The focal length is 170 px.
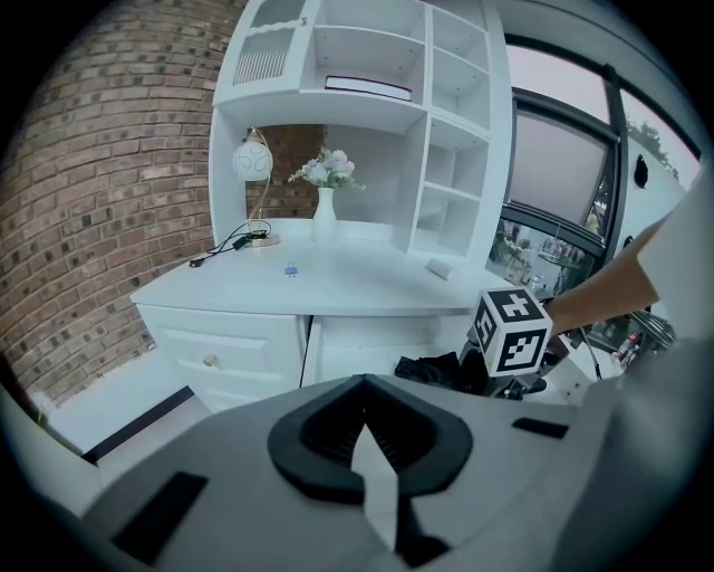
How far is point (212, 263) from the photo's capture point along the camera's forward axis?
1.190 ft

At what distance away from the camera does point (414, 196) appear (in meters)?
0.524

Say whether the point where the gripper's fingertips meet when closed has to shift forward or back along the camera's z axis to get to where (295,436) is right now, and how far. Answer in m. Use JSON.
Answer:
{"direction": "back", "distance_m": 0.064}

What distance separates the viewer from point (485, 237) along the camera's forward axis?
70.8cm

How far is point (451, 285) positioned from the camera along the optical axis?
368 millimetres

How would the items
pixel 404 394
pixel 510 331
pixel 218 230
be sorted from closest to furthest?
pixel 404 394, pixel 510 331, pixel 218 230

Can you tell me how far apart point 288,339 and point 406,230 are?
0.539 m

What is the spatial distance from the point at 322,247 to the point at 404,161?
1.606ft

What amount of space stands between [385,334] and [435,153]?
858mm

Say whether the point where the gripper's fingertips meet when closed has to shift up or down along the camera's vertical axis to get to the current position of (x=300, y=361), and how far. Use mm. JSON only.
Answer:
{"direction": "down", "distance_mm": 77}

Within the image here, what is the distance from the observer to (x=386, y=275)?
0.382m

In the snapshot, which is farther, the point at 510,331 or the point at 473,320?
the point at 473,320

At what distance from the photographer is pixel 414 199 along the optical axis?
524 millimetres

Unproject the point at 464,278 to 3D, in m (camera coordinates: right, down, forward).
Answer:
(0.289, -0.030, 0.424)

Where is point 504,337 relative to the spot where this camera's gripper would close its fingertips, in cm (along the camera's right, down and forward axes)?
(13.7, -0.4, 2.6)

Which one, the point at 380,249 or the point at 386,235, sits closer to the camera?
the point at 380,249

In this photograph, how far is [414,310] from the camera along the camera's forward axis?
0.269 metres

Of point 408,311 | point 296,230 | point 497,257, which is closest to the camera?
point 408,311

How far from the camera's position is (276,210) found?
0.879 m

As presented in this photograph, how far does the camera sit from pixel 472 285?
388 mm

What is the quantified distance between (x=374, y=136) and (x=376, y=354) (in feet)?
3.952

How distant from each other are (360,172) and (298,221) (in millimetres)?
602

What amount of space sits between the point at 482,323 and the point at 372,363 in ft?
0.704

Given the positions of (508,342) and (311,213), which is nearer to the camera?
(508,342)

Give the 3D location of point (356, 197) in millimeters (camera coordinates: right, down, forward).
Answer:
(-27, -613, 1037)

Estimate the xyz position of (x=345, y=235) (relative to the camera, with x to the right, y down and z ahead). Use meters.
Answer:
(-0.069, -0.246, 0.741)

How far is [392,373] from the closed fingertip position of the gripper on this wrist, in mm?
221
